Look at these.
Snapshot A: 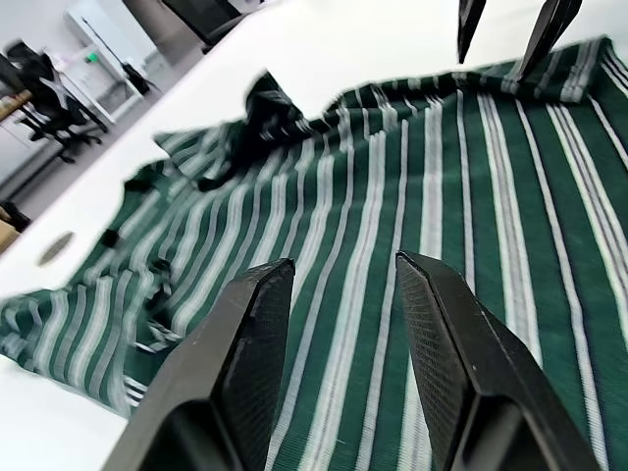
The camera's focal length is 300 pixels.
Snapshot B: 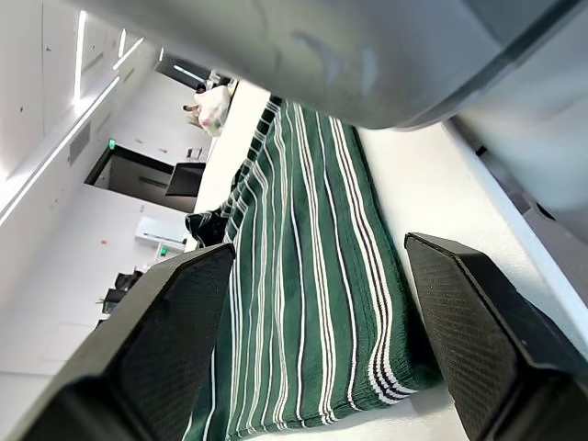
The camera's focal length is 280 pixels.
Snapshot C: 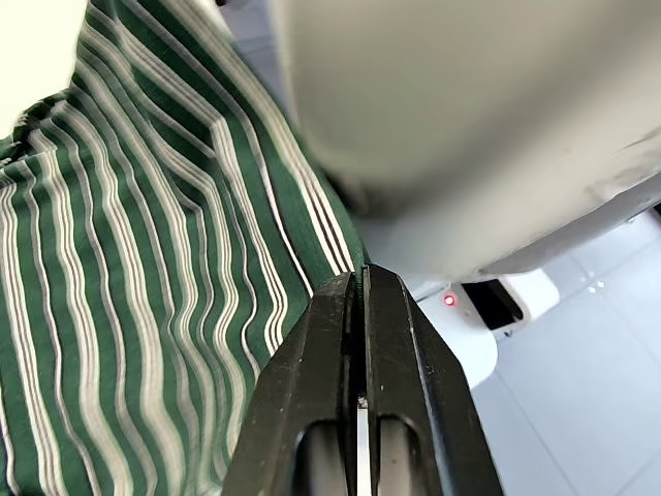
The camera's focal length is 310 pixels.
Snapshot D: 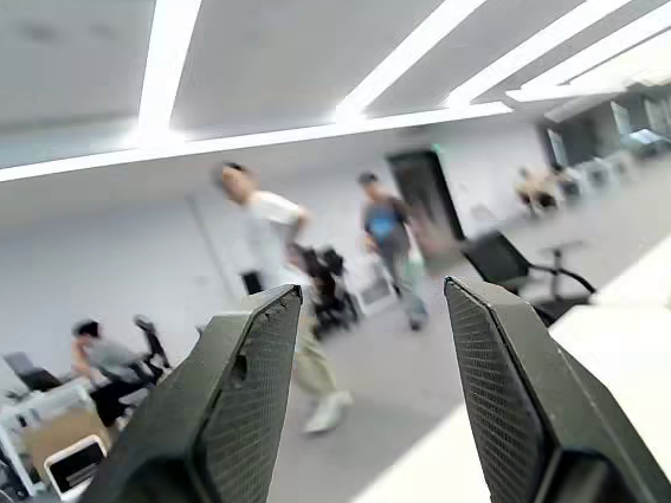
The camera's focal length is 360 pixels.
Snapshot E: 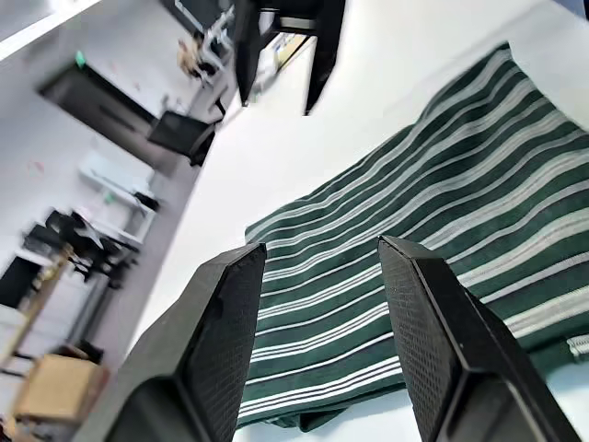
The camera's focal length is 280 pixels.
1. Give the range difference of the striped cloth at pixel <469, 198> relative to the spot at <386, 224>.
Roughly -41 mm.
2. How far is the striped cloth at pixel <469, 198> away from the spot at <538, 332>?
Roughly 108 mm.
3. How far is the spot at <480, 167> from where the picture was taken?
Roughly 227 mm.
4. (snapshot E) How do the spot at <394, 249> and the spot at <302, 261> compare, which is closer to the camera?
The spot at <394, 249>.
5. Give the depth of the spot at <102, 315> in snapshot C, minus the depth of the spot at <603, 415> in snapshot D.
141 mm.
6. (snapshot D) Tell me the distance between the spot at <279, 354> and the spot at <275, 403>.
Roughly 11 mm.
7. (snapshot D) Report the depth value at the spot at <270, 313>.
Roughly 79 mm.
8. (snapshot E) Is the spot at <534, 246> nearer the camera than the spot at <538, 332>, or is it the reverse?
The spot at <538, 332>.
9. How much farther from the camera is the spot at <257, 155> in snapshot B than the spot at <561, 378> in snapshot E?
213 mm.
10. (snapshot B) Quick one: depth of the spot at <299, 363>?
Roughly 157 mm.
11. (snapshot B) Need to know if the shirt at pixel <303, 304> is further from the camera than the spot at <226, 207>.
No.
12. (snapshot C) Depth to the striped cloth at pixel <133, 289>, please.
Roughly 197 mm.
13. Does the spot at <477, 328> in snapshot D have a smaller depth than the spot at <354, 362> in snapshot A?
Yes.
